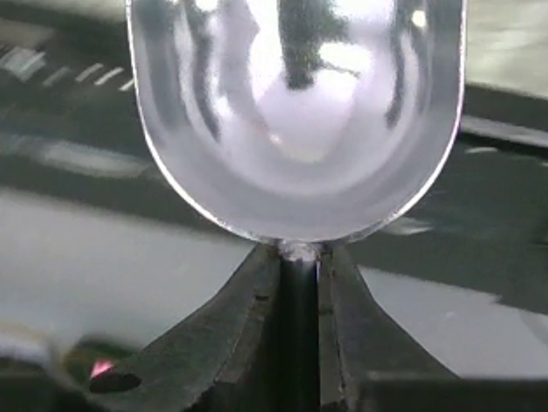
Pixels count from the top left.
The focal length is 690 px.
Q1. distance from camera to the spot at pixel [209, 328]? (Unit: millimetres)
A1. It's about 97 mm away.

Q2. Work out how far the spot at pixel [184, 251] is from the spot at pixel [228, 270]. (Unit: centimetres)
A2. Around 3.2 cm.

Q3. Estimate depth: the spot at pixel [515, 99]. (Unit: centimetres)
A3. Roughly 30.9 cm.

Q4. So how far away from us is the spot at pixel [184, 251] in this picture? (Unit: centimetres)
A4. Depth: 46.3 cm.

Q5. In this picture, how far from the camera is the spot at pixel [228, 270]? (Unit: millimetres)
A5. Around 467 mm.

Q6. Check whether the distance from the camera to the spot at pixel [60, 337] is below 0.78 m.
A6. Yes.

